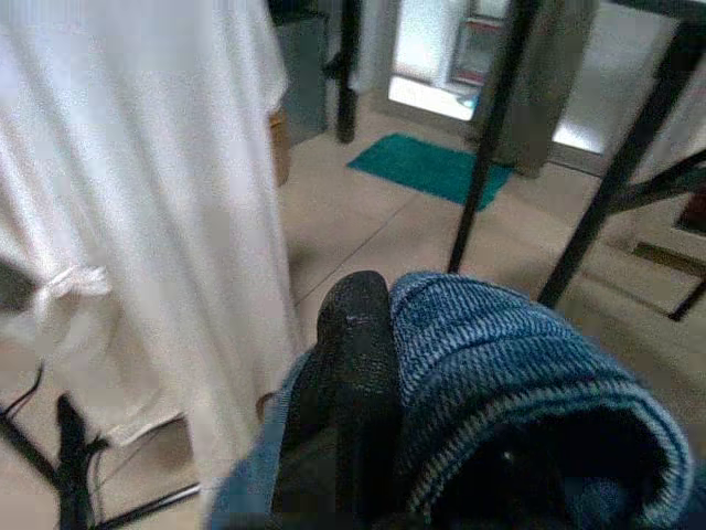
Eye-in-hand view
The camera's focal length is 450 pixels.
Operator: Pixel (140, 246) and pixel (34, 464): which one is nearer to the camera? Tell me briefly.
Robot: The closer one is pixel (140, 246).
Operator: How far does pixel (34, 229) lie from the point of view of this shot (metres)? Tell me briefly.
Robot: Around 0.305 m.
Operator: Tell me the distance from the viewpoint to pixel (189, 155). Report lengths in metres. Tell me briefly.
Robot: Around 0.417 m.
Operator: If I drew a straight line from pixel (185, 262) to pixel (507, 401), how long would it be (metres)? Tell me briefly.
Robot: 0.427 m
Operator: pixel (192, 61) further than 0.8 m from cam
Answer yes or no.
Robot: no
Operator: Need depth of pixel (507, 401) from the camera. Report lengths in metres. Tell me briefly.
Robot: I'd estimate 0.055 m.
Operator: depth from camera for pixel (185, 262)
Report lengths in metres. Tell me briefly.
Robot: About 0.439 m from the camera.
